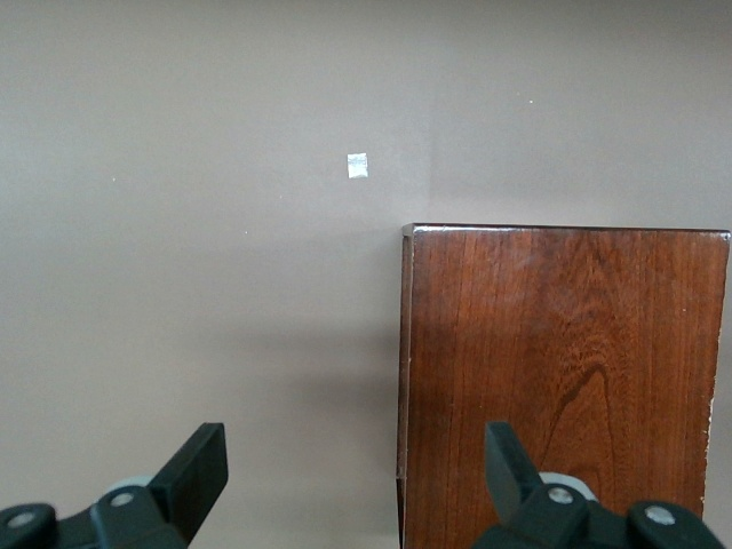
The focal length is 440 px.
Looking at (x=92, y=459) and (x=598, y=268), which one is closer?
(x=598, y=268)

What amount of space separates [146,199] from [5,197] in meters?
0.184

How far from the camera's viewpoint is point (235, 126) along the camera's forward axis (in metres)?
0.550

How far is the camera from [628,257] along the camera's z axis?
0.355 m

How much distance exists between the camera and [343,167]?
553mm

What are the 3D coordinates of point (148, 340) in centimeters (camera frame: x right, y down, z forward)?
(-29.1, 8.0, 57.9)

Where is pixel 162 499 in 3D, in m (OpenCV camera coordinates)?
(-0.054, 0.058, 0.116)

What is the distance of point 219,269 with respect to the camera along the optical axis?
0.568m

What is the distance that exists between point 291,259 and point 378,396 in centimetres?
21.2

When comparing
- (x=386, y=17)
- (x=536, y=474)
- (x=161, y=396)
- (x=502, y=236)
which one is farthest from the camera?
(x=161, y=396)

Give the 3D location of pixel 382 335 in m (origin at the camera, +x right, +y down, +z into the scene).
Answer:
(0.017, 0.073, 0.574)

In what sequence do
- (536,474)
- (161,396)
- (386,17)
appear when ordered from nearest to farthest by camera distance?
(536,474) < (386,17) < (161,396)

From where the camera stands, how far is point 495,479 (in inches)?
5.39

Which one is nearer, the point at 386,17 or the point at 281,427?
the point at 386,17

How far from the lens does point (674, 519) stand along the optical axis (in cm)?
9.2

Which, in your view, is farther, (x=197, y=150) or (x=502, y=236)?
(x=197, y=150)

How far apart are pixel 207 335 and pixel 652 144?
0.613m

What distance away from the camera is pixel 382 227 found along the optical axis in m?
0.560

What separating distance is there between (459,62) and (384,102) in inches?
4.05

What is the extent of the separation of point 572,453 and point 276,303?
372 mm

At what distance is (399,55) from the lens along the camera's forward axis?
540 millimetres

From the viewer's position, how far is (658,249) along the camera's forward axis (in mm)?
355

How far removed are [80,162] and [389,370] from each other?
1.557ft
